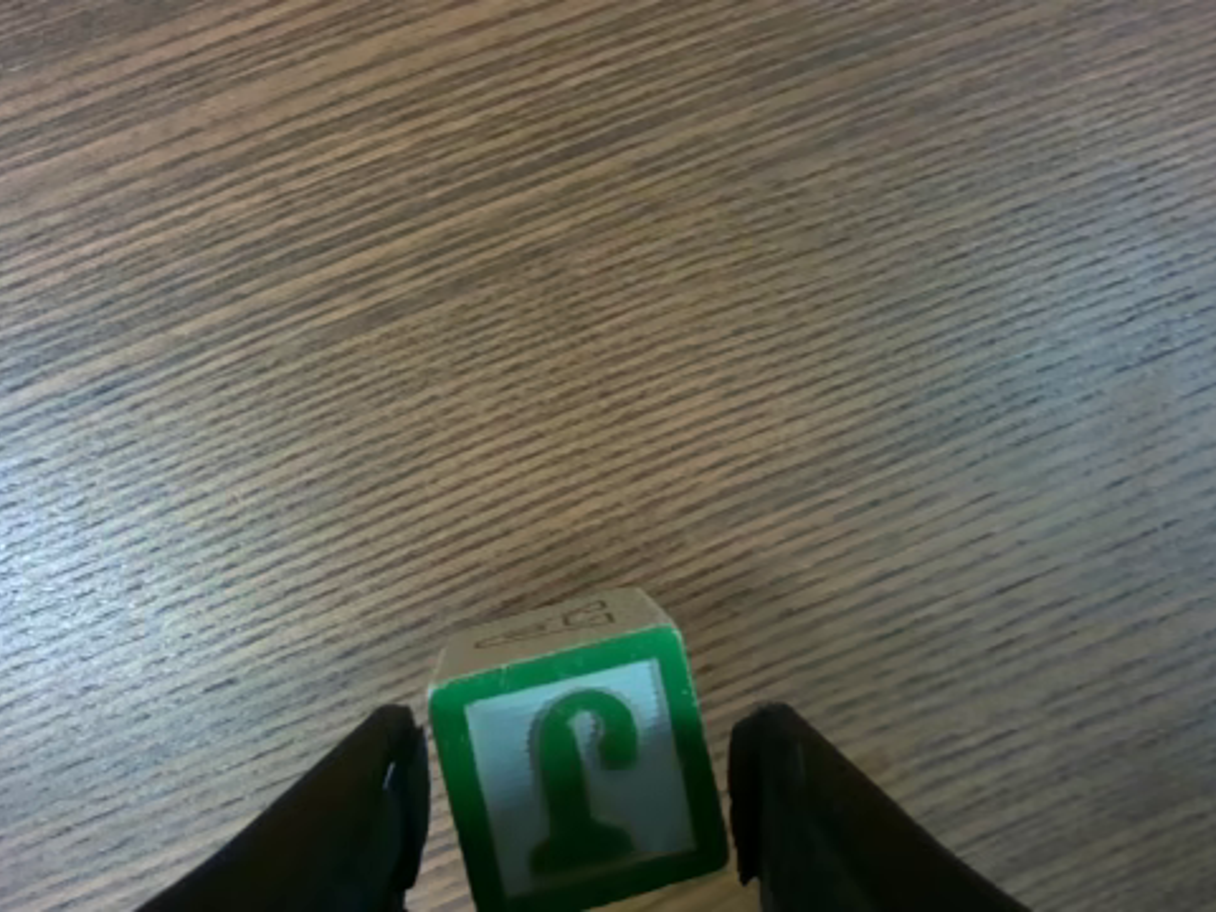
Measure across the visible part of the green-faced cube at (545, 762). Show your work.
Real size ≈ 2.9 cm
Edge pixels: (446, 787), (699, 724)
Apparent size = √((699 - 446)² + (787 - 724)²) = 261 px
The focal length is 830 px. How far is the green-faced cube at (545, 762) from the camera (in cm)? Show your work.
Depth = focal length · real size / apparent size = 830 · 2.9 / 261 = 9.2 cm
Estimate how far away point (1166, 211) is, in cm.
13.2
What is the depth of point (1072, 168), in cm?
13.1
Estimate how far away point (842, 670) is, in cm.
12.7
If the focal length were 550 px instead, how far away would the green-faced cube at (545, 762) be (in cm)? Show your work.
Depth = focal length · real size / apparent size = 550 · 2.9 / 261 = 6.1 cm
